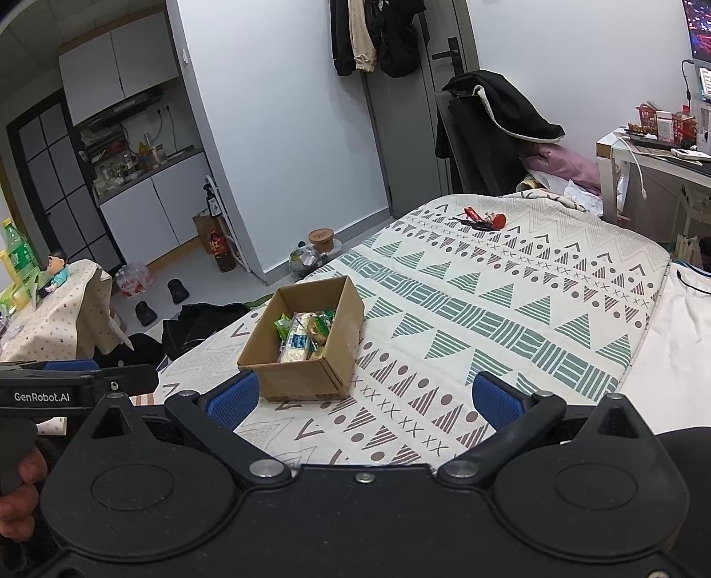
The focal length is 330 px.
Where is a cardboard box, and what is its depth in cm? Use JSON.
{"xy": [324, 378], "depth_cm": 45.2}
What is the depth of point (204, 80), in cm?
117.0
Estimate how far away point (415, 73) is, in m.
1.382
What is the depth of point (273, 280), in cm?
177.2
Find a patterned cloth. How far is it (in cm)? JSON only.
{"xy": [546, 302], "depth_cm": 53.7}
